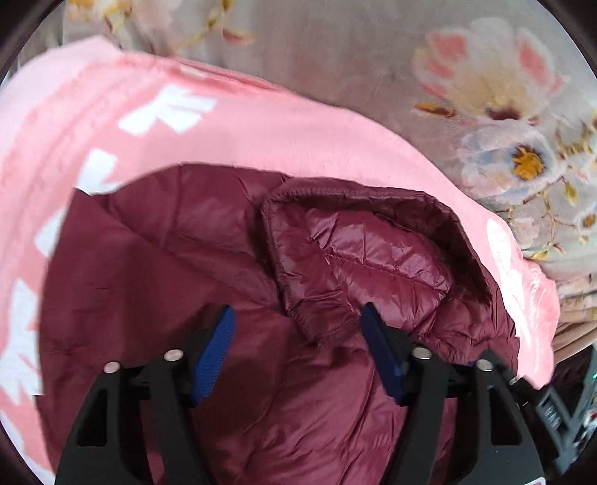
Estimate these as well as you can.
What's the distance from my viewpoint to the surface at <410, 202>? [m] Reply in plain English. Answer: Along the camera's viewing axis, the surface at <410, 202> is 0.175 metres out.
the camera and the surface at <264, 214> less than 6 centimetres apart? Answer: No.
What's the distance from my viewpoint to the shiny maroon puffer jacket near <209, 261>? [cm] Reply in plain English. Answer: Looking through the camera, the shiny maroon puffer jacket near <209, 261> is about 13.9 centimetres away.
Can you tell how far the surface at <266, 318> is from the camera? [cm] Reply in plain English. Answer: The surface at <266, 318> lies at roughly 14.0 centimetres from the camera.
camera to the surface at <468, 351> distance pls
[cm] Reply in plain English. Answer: From where the picture was taken, the surface at <468, 351> is about 15.6 centimetres away.
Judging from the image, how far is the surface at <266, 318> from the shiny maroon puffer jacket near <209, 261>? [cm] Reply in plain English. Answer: The distance from the surface at <266, 318> to the shiny maroon puffer jacket near <209, 261> is 5.1 centimetres.
